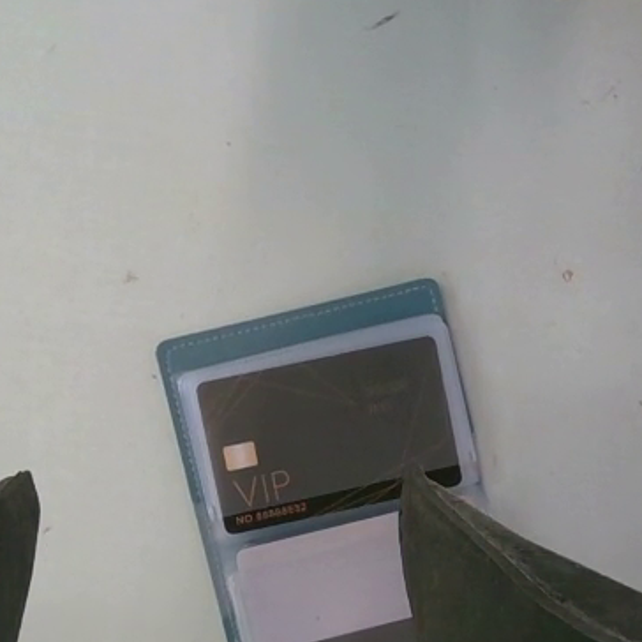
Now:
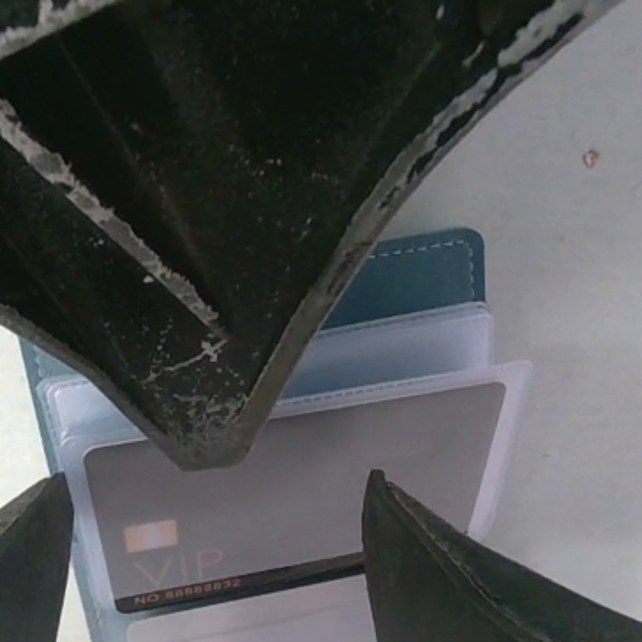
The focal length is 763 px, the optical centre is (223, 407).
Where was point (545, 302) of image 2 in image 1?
[541, 366]
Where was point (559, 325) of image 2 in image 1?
[552, 383]
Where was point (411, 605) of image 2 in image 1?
on the gripper
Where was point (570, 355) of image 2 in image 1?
[561, 404]
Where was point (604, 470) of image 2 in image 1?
[591, 490]
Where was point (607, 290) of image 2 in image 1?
[583, 362]
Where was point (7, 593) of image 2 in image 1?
on the gripper
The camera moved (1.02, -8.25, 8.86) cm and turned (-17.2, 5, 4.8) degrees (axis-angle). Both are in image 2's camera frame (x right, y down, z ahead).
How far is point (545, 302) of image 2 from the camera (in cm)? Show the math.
In image 1: (541, 366)
Lens distortion: small
Without the rotation = (541, 366) rotated by (17.2, -5, -4.8) degrees = (469, 105)
Disparity in y = 105 - 302 = -197 px
Pixels from centre = 105 - 407 = -302 px
Depth = (focal length * move down - pixels from centre * move ahead) / disparity = (763 * (-8.25) - (-302) * 8.86) / (-197) = (-6294.75 - (-2675.72)) / (-197) = -3619.03 / (-197) = 18.4 cm
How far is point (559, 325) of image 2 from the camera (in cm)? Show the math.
In image 1: (552, 383)
Lens distortion: small
Without the rotation = (552, 383) rotated by (17.2, -5, -4.8) degrees = (480, 123)
Disparity in y = 123 - 325 = -202 px
Pixels from centre = 123 - 407 = -284 px
Depth = (focal length * move down - pixels from centre * move ahead) / disparity = (763 * (-8.25) - (-284) * 8.86) / (-202) = (-6294.75 - (-2516.24)) / (-202) = -3778.51 / (-202) = 18.7 cm
